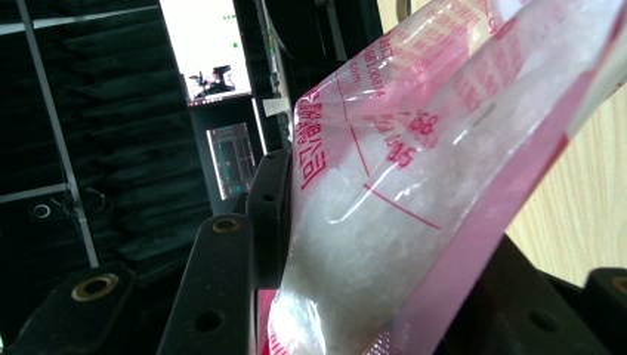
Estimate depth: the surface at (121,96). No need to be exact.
The camera is separated from the surface at (121,96) by 186 centimeters.

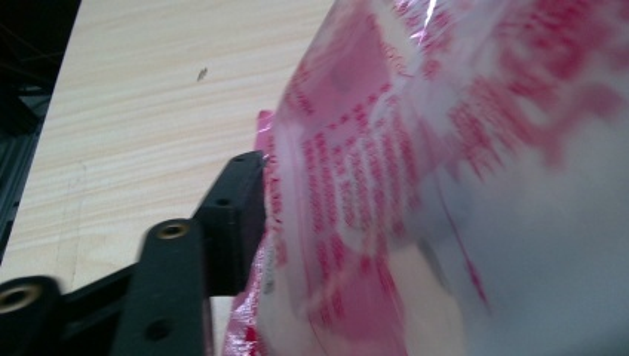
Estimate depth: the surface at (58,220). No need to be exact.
The camera is separated from the surface at (58,220) by 17 centimeters.

